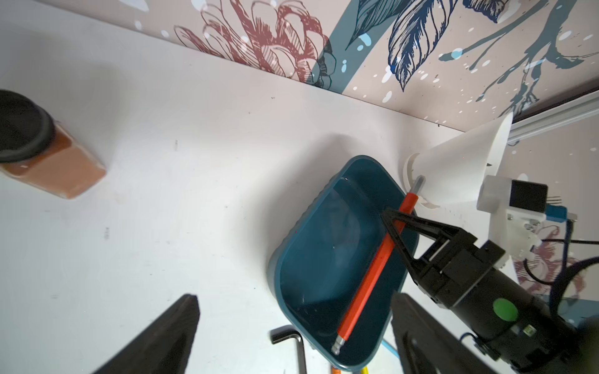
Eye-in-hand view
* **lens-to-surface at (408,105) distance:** 0.518 meters
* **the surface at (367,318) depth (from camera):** 0.275 meters
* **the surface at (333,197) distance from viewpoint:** 0.355 meters
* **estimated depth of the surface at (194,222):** 0.259 meters
